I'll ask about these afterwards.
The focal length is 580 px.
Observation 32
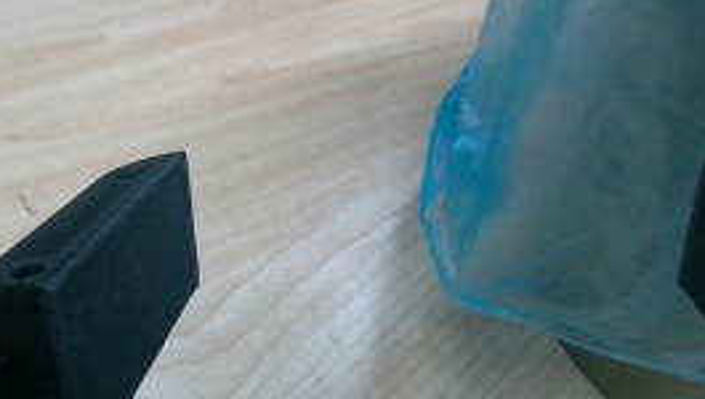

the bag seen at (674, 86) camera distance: 118 mm
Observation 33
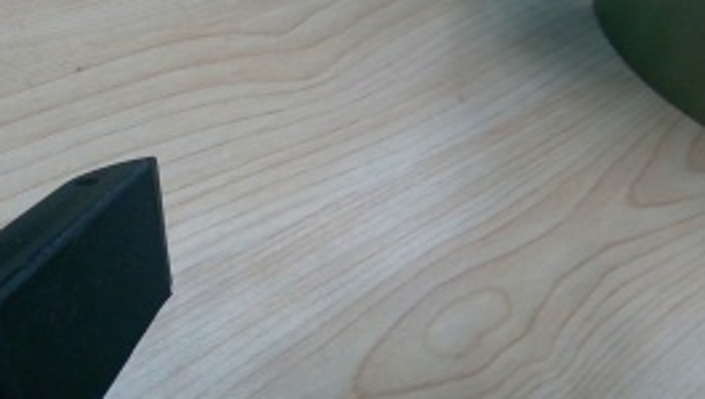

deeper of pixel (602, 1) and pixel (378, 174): Pixel (602, 1)
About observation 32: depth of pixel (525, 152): 157 mm
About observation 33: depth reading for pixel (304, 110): 181 mm
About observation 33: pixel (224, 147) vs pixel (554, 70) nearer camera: Pixel (224, 147)
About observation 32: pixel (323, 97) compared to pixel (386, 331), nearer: Pixel (386, 331)
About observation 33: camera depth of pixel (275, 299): 141 mm
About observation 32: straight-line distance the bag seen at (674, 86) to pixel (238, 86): 198 mm
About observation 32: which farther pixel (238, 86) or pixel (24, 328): Pixel (238, 86)
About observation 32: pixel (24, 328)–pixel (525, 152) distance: 127 mm
